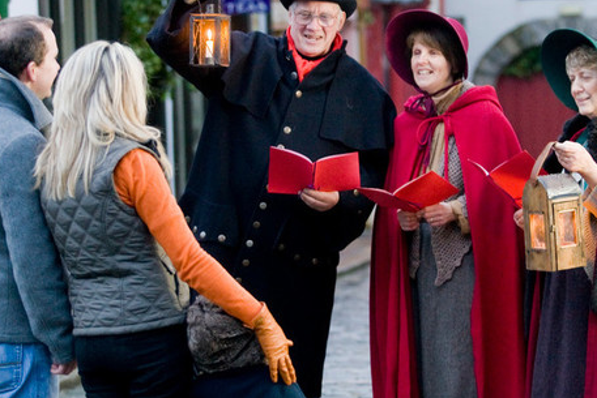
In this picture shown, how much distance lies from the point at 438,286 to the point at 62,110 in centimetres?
231

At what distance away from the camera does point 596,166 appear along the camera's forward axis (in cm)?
847

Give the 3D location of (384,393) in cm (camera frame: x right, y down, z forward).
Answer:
(32, 72, 971)

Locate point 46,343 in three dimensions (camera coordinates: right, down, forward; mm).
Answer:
(-762, 438, 7896)

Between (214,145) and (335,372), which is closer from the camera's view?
(214,145)

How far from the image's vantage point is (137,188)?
25.0ft

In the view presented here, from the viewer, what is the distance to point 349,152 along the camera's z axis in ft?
31.6

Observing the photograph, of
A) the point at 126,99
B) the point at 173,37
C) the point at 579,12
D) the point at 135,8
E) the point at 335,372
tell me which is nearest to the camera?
the point at 126,99

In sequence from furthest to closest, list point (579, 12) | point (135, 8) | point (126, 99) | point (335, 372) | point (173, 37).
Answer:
point (579, 12)
point (135, 8)
point (335, 372)
point (173, 37)
point (126, 99)

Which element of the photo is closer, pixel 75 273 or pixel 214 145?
pixel 75 273

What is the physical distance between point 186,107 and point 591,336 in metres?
18.1

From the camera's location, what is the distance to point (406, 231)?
379 inches

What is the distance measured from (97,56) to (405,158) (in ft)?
7.40

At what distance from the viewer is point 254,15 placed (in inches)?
1150

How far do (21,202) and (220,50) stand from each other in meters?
1.34

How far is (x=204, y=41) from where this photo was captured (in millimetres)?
8865

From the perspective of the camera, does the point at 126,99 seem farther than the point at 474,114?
No

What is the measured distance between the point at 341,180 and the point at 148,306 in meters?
1.22

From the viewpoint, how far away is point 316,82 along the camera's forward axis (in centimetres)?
965

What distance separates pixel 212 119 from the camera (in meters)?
9.60

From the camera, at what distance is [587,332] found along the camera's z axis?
8.68 m

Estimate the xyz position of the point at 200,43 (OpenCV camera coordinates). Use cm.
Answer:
(-33, -53, 887)

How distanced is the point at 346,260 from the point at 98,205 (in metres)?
19.5
